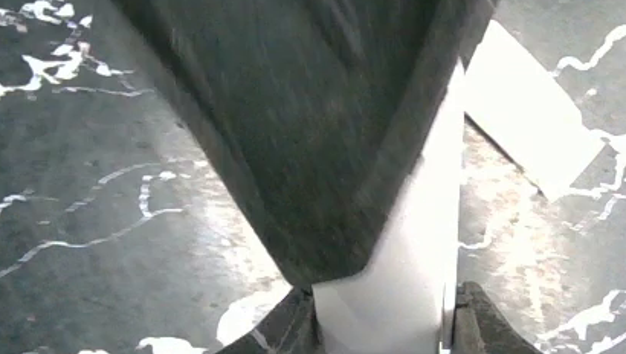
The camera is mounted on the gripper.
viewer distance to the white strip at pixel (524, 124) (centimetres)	23.1
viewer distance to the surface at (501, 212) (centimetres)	24.7
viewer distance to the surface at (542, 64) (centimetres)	24.2
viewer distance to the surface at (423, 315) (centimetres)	11.0
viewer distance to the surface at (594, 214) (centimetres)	24.3
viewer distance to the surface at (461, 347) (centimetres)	10.6
